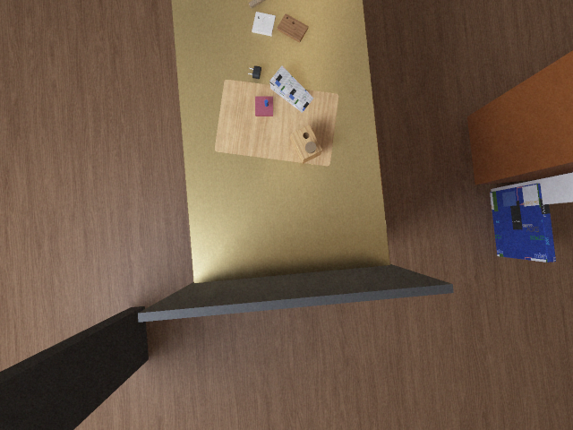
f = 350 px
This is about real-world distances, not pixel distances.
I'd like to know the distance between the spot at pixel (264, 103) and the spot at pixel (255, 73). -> 10.8 centimeters
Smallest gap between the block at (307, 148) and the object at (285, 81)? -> 6.7 centimeters
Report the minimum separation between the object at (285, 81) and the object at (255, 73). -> 5.0 centimeters
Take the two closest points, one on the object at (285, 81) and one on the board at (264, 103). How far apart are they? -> 1.9 centimeters
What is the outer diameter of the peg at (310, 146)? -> 3.6 centimeters
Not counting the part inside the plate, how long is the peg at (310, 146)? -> 1.8 centimeters
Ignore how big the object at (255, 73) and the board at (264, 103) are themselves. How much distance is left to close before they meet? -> 6.2 centimeters
